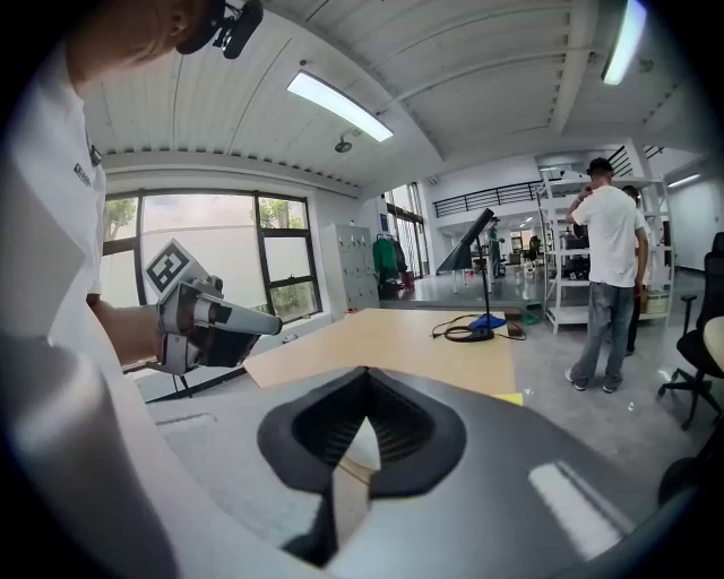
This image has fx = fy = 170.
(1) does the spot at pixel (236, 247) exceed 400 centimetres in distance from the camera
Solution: No
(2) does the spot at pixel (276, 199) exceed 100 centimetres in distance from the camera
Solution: Yes
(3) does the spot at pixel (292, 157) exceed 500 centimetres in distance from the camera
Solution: No
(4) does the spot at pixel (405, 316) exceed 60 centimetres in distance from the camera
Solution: Yes
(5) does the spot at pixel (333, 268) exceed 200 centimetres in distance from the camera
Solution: Yes
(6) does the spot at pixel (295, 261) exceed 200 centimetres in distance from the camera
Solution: Yes
